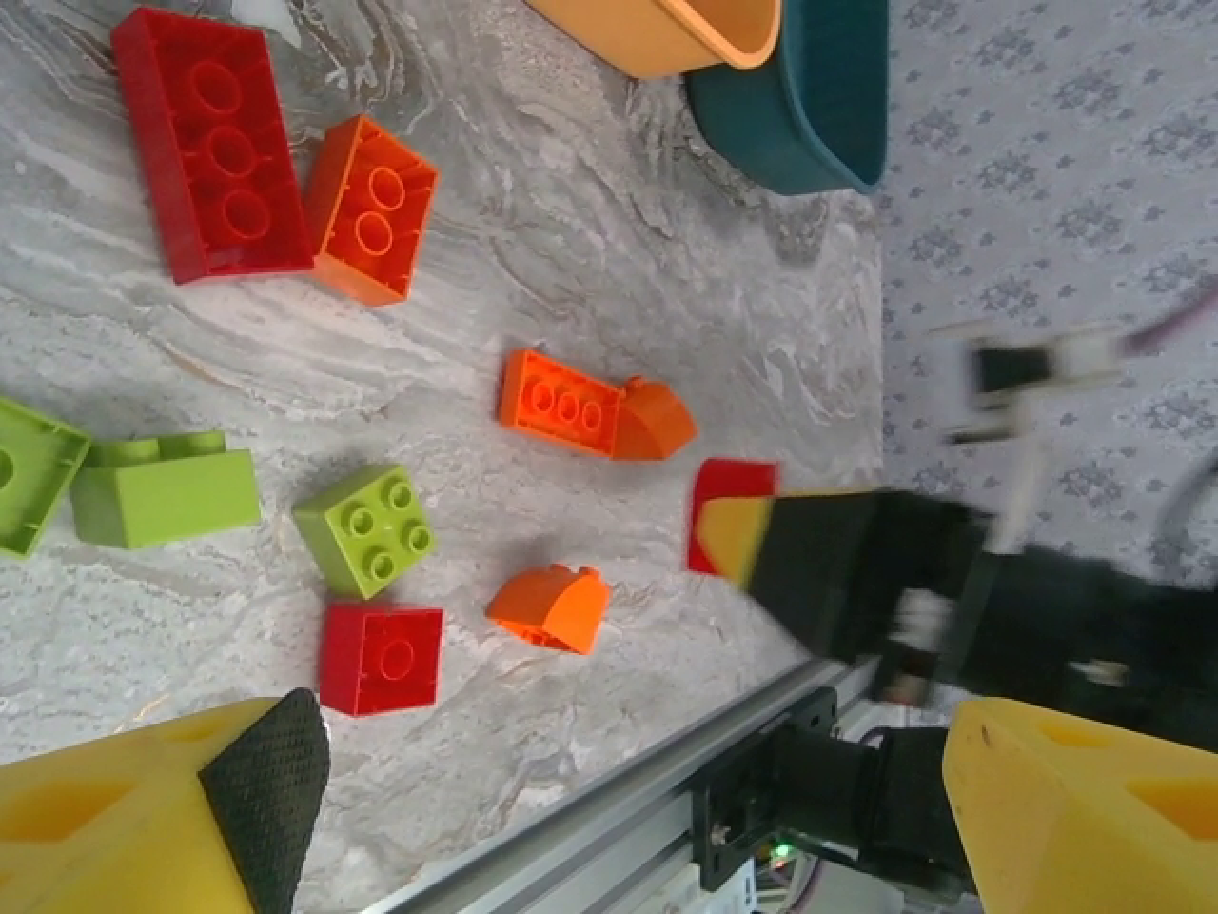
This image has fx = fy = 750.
**Please work out how wide the lime green brick at column 366, row 532 is.**
3.5 centimetres

**Checking: how far is the lime green brick at column 366, row 532 from the untouched red lego at column 196, row 77?**
13.0 centimetres

